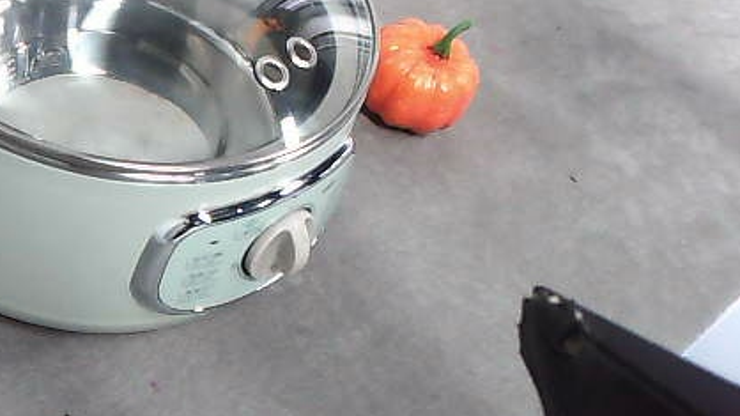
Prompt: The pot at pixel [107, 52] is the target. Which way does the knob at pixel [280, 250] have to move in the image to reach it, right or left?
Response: left

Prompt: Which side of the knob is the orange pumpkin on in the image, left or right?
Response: right

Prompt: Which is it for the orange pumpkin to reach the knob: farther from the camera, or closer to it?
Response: closer

